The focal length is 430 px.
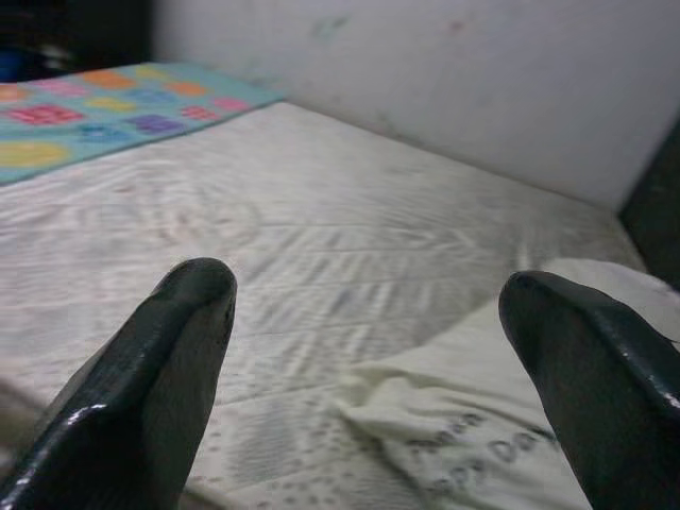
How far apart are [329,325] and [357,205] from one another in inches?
17.22

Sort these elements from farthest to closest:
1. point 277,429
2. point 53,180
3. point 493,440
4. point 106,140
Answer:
point 106,140
point 53,180
point 277,429
point 493,440

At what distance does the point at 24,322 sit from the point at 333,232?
542mm

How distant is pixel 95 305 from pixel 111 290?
36 millimetres

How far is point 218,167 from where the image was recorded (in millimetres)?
1040

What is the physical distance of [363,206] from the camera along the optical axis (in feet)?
3.430

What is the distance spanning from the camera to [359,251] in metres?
0.872

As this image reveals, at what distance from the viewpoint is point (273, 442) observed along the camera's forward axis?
491 millimetres

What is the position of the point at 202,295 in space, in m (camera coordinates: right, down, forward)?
(-0.027, 0.008, 0.082)

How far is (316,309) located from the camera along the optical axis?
0.693 meters

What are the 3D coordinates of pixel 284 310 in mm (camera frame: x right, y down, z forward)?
(-94, 87, 676)

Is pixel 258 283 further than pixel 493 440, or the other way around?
pixel 258 283

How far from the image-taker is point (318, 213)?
0.963 metres

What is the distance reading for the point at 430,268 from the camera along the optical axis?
889mm

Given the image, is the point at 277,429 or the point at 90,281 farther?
the point at 90,281

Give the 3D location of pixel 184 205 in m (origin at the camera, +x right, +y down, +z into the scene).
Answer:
(-0.321, -0.099, 0.869)

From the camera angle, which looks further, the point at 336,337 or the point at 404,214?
the point at 404,214

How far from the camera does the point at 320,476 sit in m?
0.471

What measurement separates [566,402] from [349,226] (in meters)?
0.871

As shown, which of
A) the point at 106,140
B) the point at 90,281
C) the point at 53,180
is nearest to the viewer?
the point at 90,281

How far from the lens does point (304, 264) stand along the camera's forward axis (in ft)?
2.591

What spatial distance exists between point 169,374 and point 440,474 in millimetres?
436

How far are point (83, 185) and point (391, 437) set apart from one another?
756 mm
